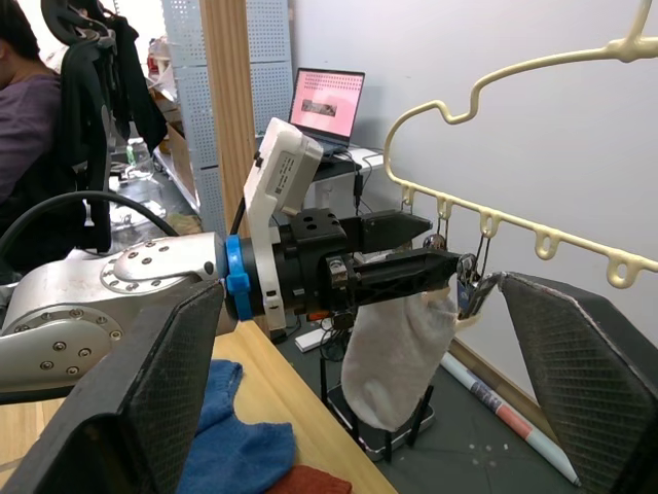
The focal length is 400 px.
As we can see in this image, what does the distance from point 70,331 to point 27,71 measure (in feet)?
3.62

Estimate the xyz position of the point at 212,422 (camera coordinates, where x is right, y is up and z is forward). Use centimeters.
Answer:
(-11.0, -16.6, 37.9)

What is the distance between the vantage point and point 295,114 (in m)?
1.46

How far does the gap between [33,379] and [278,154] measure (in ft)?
0.54

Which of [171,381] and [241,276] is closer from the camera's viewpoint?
[171,381]

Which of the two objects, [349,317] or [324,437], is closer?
[349,317]

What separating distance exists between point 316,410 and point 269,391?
0.05 meters

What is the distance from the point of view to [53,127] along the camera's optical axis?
1024mm

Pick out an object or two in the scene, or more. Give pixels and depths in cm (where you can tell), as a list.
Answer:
- person (26, 98): 95.0 cm
- light grey sock (396, 355)
- laptop (326, 109): 135.2 cm

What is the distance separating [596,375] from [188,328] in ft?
0.25

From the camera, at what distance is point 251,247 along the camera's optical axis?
0.23 metres

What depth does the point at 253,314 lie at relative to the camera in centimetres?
23.5

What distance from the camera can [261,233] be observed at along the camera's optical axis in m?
0.22

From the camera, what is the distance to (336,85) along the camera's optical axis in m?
1.32

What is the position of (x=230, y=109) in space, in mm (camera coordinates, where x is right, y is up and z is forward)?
(-114, 159, 469)

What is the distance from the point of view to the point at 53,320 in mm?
192

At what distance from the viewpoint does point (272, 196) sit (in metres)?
0.22
